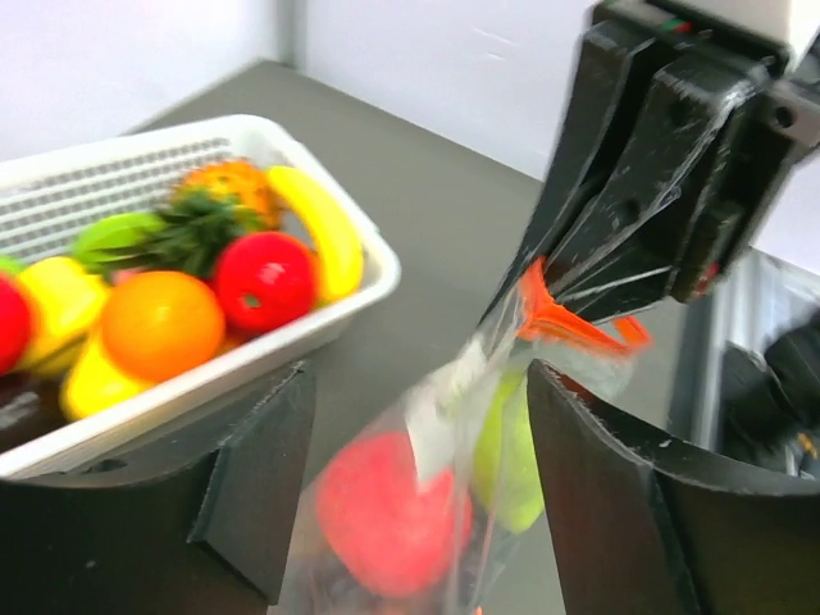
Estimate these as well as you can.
1. Along the tool's pointing axis, how far past the tip is the glossy fruit seen at column 160, row 319 (millimetres)? Number only.
114
2. Give me the side offset to the glossy fruit seen at column 160, row 319, measured from the fingertips. Give it in millimetres. Number only. Count right as positive.
-164
